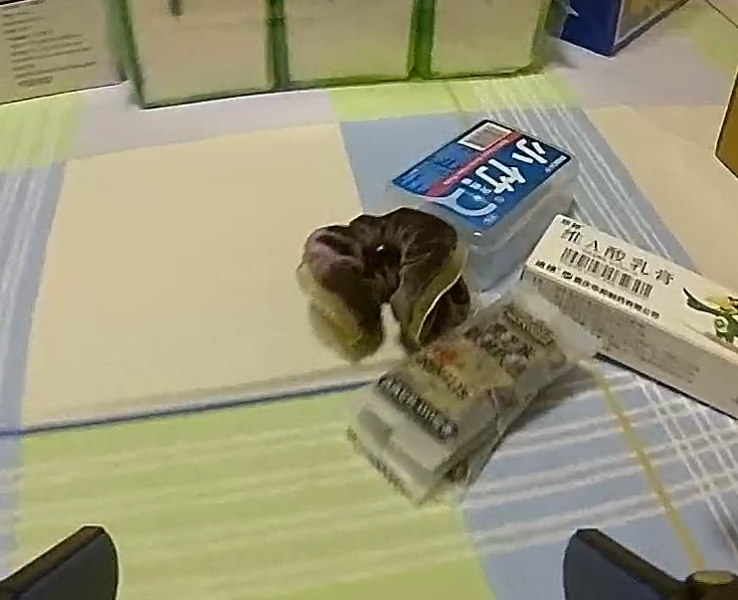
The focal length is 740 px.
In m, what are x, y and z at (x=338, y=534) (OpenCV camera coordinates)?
(-0.009, 0.074, 0.227)

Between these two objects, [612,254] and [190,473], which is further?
[612,254]

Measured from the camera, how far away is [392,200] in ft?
1.020

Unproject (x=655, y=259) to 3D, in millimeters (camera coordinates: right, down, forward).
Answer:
(117, -18, 287)

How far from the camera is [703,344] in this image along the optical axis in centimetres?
25.6

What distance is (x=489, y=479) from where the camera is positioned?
244 millimetres

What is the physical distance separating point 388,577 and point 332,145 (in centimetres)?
23.7

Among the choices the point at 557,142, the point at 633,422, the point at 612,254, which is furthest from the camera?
the point at 557,142

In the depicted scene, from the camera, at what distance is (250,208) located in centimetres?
34.4

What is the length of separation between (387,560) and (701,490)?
11.7 cm

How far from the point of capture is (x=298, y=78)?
420mm

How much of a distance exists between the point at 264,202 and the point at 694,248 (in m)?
0.209

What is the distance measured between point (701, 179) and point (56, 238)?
1.109 ft

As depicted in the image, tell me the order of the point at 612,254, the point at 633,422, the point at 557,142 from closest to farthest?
the point at 633,422, the point at 612,254, the point at 557,142

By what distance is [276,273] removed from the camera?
0.313m

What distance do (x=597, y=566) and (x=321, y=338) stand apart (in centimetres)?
17.8

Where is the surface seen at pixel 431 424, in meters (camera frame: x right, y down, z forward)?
(0.020, 0.040, 0.235)

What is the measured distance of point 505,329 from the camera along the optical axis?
26.4 cm

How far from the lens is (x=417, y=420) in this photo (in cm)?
23.8

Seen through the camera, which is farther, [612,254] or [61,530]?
[612,254]

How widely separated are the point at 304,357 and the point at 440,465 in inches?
2.97

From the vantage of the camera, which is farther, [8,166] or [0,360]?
[8,166]

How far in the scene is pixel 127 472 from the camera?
24.0 cm
